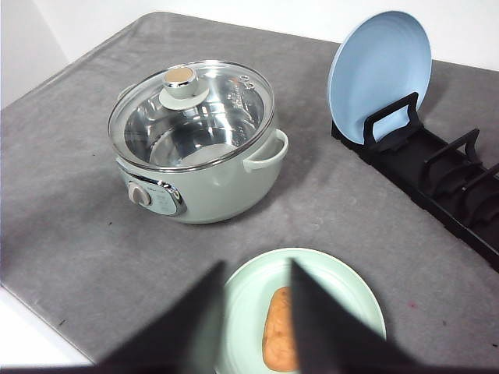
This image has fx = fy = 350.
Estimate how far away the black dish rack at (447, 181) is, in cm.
47.7
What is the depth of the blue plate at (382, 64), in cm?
57.1
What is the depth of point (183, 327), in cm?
11.3
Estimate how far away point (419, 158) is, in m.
0.568
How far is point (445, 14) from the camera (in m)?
0.678
